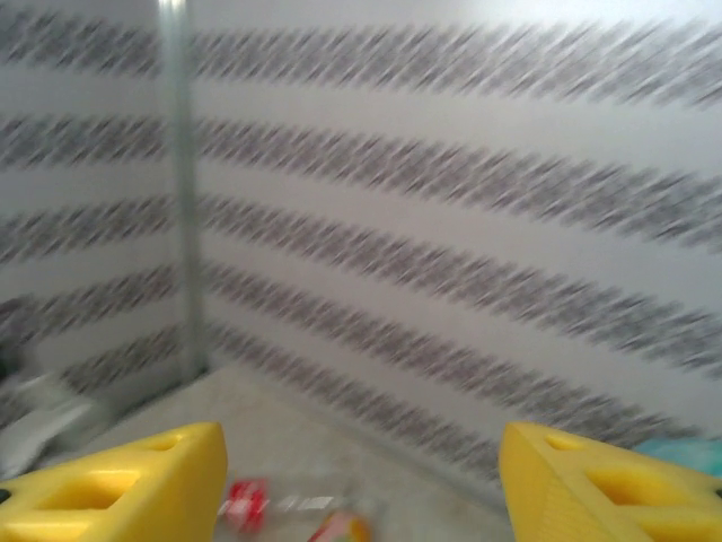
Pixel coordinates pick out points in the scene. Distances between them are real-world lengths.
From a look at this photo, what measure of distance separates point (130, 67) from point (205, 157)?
0.589ft

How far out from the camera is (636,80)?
44.2 centimetres

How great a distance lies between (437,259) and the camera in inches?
24.20

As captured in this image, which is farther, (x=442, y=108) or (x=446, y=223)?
(x=446, y=223)

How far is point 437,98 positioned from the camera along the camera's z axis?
0.555 m

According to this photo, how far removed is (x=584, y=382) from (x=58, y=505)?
591mm

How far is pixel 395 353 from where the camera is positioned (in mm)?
696

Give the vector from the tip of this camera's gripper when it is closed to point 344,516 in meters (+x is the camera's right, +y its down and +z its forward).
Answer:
(-0.022, 0.269, 0.465)

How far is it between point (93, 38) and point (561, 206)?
27.39 inches

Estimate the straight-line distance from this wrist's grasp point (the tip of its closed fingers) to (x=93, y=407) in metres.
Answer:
0.354

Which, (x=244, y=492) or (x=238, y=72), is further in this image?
(x=238, y=72)

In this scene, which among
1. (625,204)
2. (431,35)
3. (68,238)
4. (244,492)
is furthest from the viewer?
(68,238)

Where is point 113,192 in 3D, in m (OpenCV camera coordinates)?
(-0.413, -0.138, 0.733)

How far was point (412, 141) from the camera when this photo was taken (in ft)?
1.930

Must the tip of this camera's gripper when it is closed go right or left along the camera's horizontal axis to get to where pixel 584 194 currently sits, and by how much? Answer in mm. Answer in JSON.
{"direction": "right", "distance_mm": 250}

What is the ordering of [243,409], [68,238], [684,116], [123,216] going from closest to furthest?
1. [684,116]
2. [68,238]
3. [123,216]
4. [243,409]

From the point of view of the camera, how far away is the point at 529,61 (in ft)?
1.603

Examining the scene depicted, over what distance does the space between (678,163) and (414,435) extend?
518 mm

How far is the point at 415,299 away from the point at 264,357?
37.0 cm

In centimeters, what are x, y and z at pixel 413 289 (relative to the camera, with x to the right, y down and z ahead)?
(7.6, 2.0, 64.9)

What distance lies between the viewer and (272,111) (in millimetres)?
699

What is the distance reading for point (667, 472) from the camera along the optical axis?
2.69 inches

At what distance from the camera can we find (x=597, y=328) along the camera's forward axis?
0.524 metres

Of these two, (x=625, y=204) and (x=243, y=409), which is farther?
(x=243, y=409)

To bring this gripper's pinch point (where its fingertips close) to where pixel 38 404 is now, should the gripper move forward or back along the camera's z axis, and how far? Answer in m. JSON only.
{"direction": "forward", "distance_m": 0.258}

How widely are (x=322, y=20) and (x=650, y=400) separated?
0.642m

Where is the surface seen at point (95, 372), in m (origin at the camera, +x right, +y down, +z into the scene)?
(-0.476, 0.172, 0.788)
